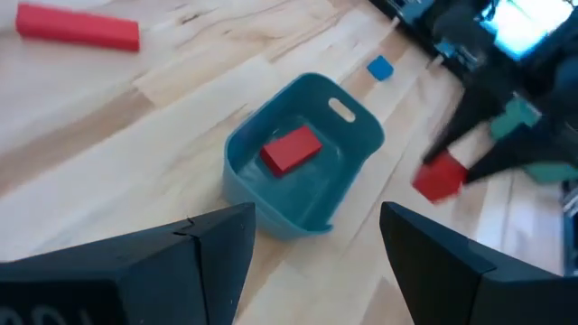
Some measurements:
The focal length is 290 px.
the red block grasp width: 3.2 cm
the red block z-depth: 29.0 cm
